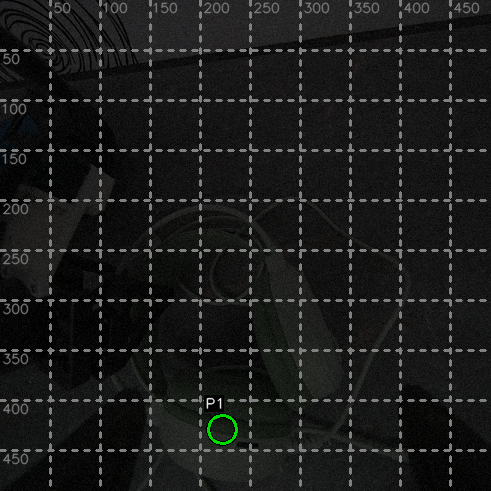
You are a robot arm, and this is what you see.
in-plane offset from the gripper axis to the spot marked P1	0.030 m to the left / 0.094 m down
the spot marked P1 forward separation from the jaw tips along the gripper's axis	0.048 m
